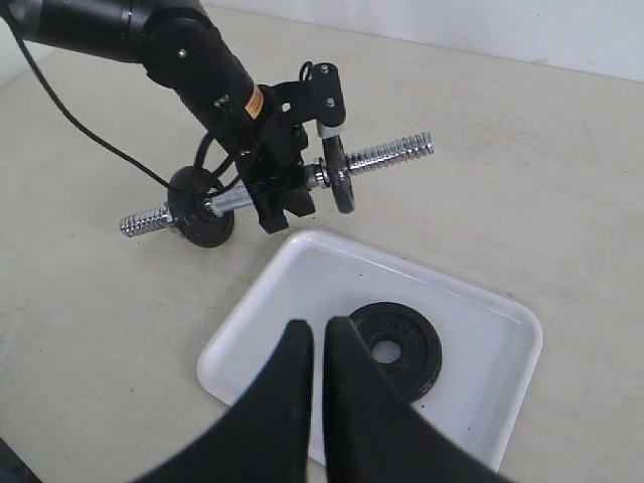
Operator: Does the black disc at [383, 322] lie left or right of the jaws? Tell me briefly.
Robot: Hmm, right.
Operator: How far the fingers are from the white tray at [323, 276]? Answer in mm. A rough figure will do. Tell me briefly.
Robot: That's about 385 mm.
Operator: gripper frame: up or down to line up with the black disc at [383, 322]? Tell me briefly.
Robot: It's down.
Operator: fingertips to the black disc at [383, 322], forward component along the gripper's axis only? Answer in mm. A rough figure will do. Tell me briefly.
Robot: The black disc at [383, 322] is 282 mm ahead.
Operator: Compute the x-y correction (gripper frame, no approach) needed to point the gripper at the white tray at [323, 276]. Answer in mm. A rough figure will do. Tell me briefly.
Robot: You'd move 8 mm right and 158 mm down.
